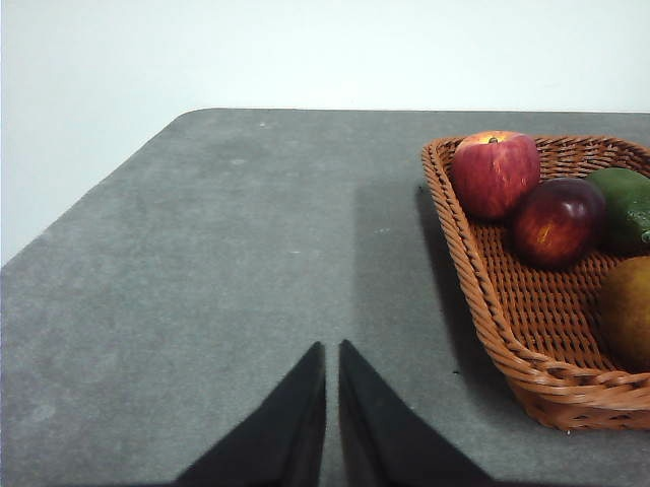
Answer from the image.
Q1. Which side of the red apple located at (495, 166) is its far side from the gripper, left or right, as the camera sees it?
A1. right

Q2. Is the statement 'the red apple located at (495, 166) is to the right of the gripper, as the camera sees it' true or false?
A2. true

